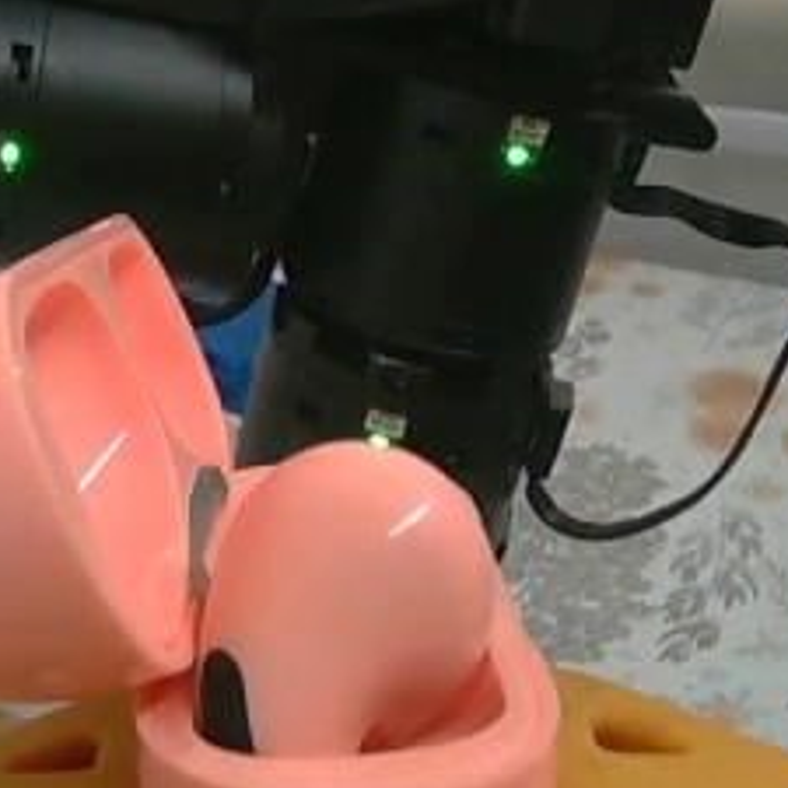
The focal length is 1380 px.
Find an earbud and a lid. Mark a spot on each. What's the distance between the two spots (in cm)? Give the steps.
Earbud: at (351, 590), depth ≈ 6.7 cm
Lid: at (33, 443), depth ≈ 6.4 cm
Gap in the image plane ≈ 1.7 cm
Depth gap = 6.7 − 6.4 = 0.3 cm
Total distance = √(gap in the image plane² + depth gap²) = √(1.7² + 0.3²) = 1.7 cm
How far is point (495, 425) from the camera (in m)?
0.253
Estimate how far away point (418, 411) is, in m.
0.250
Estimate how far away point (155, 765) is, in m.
0.064
